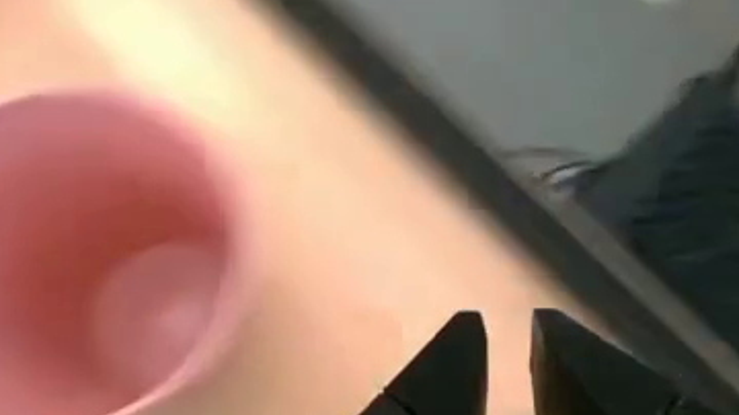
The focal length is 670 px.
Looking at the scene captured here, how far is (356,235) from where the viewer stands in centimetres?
25.8

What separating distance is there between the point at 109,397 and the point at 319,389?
70 millimetres

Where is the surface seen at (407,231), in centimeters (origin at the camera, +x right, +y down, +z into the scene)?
(1.6, 0.9, 25.9)

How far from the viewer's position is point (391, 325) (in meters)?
0.250

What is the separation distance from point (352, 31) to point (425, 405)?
0.754 feet

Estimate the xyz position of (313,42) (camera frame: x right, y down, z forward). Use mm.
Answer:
(-22, -68, 277)

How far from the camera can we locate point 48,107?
0.170 m

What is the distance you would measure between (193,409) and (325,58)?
5.70 inches

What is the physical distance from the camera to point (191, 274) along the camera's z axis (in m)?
0.252

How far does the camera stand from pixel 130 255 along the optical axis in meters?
0.250

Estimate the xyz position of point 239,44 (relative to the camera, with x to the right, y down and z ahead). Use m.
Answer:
(-0.052, -0.066, 0.276)

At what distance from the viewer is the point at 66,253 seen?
221 millimetres

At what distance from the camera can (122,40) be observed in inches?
10.81

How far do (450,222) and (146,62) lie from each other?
136mm

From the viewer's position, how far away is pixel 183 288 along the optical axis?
0.251 m

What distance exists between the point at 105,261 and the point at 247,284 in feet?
0.162

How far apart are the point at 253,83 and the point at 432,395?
21.9cm

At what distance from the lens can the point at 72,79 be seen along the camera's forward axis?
27.0cm
